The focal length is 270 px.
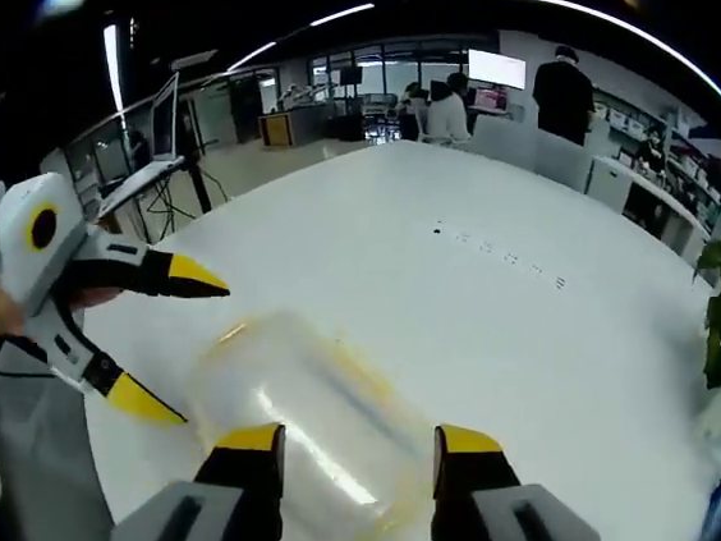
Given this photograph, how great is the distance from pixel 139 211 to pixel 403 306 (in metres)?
1.034

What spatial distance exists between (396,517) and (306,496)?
0.229ft

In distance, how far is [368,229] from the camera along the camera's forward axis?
42.7cm

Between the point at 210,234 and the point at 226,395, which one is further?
the point at 210,234

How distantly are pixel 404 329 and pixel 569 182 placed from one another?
2.669 feet

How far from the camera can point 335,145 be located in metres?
3.915

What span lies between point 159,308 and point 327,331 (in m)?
0.264

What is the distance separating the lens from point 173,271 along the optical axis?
0.157 metres

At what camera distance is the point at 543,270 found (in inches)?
13.18

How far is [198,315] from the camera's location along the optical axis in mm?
297

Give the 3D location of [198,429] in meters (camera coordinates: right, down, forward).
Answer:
(-0.150, 0.142, 0.182)

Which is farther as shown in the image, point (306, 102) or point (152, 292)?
point (306, 102)

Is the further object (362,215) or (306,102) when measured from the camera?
(306,102)

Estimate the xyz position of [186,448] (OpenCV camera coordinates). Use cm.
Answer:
(-15.9, 15.7, 16.5)

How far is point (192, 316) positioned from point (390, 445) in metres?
0.281

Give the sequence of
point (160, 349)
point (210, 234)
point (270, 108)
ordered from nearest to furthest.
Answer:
point (160, 349)
point (210, 234)
point (270, 108)

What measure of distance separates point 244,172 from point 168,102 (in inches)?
122.64

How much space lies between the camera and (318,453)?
0.570 ft

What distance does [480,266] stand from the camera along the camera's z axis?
345mm

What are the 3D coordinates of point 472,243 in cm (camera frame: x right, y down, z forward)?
(17.2, -4.4, 38.9)

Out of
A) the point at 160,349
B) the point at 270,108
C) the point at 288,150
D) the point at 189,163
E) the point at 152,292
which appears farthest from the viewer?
the point at 270,108

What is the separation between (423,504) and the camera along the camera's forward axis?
136 millimetres

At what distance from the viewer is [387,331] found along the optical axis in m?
0.268
